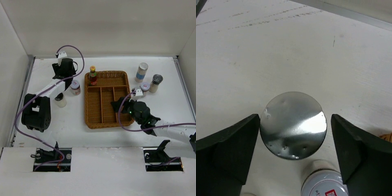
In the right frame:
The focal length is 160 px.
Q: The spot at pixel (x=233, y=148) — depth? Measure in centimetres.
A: 9.7 centimetres
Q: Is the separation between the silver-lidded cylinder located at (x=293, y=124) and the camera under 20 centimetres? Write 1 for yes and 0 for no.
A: 1
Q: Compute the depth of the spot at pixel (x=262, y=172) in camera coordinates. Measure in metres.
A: 0.264 metres
